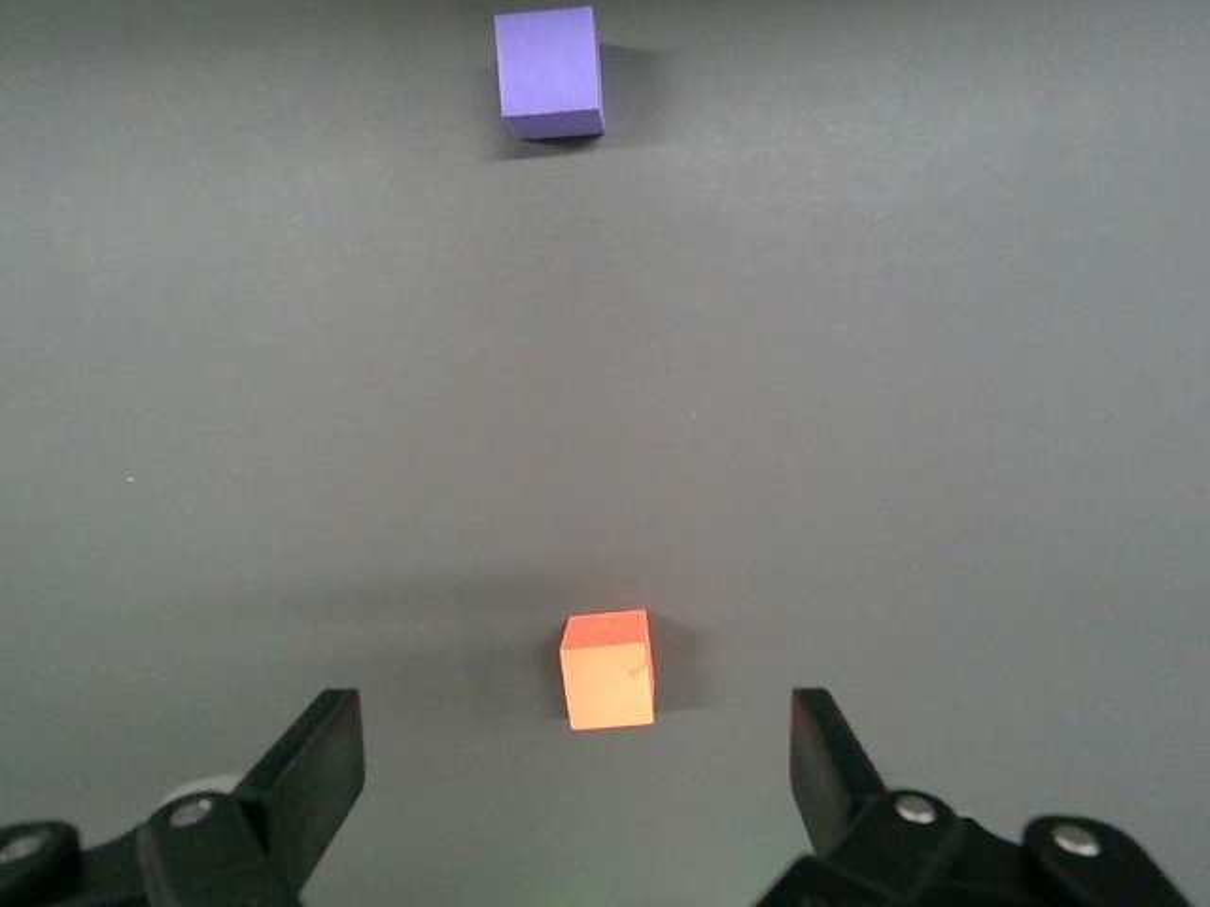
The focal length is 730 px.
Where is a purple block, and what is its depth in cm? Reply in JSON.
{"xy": [549, 57], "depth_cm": 44.4}
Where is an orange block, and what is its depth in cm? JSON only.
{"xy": [607, 647], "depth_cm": 51.0}
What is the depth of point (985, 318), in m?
0.513
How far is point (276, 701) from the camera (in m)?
0.596
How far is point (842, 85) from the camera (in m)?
0.492
